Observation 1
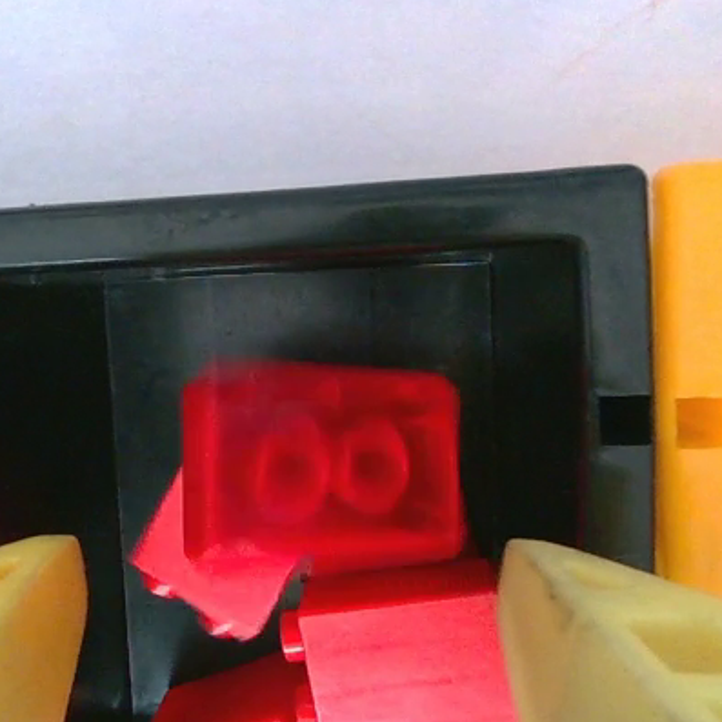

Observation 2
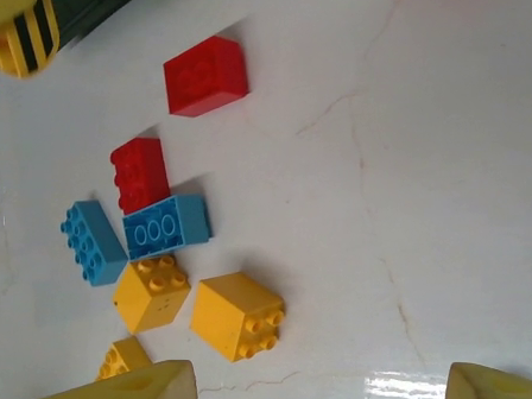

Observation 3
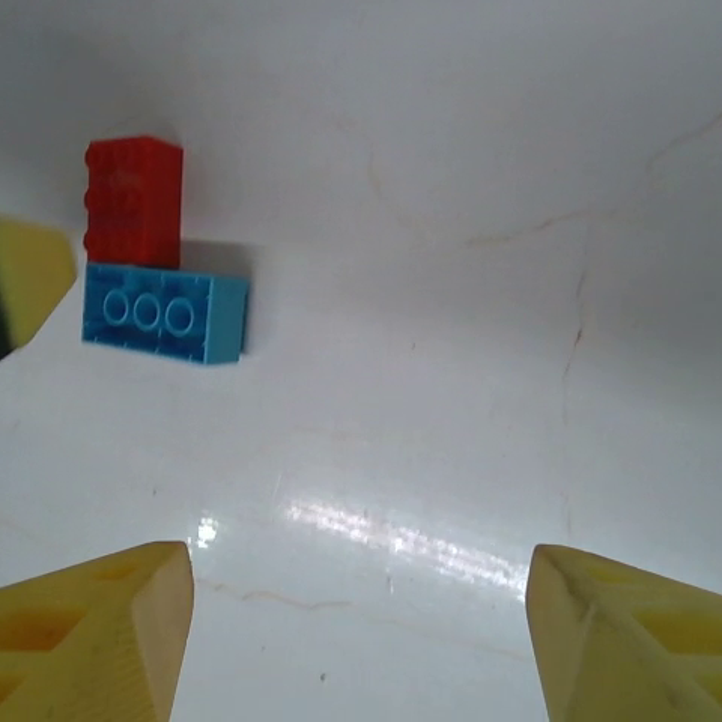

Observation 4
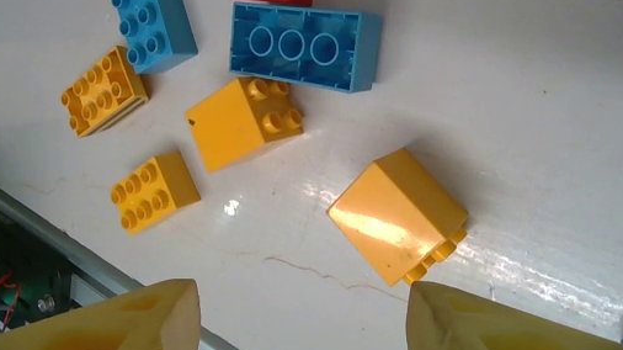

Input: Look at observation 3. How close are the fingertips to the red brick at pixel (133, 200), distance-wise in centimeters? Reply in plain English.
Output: The red brick at pixel (133, 200) is located 17.9 centimetres from the end effector's fingertips.
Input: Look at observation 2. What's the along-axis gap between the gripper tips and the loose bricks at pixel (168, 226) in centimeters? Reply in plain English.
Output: The loose bricks at pixel (168, 226) lies ahead of the gripper tips, along the gripper axis, by 19.2 centimetres.
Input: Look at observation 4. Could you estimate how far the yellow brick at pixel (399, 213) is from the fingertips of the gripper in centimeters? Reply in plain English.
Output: Measured from the fingertips, the yellow brick at pixel (399, 213) is 9.0 centimetres away.
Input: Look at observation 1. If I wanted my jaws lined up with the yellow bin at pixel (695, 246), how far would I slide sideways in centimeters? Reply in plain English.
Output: I need to move sideways to line up with the yellow bin at pixel (695, 246), and the move is 5.4 centimetres right.
